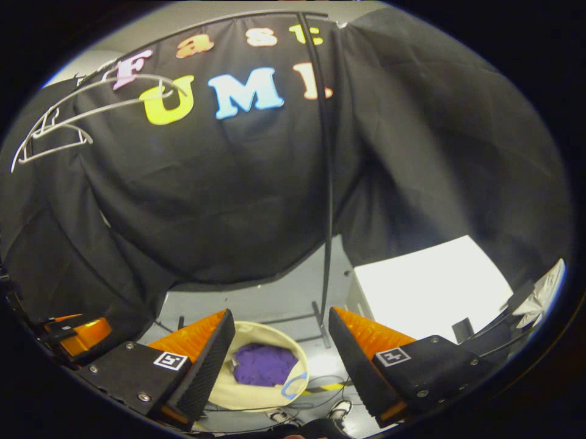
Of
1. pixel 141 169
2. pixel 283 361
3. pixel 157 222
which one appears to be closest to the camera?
pixel 283 361

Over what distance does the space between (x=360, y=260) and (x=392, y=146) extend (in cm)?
83.9

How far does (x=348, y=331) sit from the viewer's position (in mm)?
105

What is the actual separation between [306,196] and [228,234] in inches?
20.88

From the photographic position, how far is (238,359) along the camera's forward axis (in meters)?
0.647

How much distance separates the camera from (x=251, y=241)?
1.157 meters

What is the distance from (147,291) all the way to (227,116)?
1303 millimetres

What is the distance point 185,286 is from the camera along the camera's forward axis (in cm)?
112.9

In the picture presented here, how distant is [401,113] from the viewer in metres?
0.697

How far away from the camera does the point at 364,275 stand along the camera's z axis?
1.750ft

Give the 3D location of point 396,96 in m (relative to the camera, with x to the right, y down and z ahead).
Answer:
(0.517, -0.676, 0.675)

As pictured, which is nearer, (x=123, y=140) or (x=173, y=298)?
(x=123, y=140)

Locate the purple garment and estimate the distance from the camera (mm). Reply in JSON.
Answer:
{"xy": [265, 364], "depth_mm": 634}

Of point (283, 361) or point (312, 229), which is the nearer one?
point (283, 361)

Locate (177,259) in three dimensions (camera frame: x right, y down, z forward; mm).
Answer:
(-740, 292, 1081)

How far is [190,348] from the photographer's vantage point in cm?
7.6

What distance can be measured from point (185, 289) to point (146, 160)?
977 mm

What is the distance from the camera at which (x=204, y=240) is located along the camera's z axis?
1079mm
